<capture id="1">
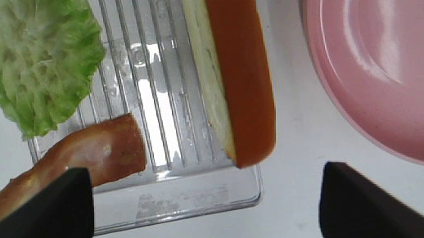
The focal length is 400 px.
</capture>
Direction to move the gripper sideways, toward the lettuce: left.
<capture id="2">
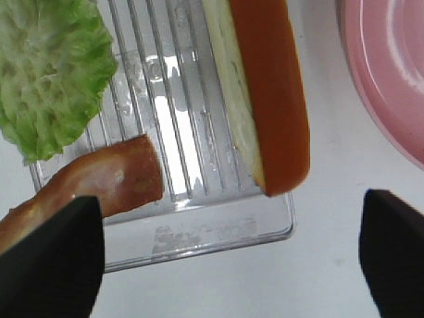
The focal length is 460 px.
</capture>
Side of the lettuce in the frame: left.
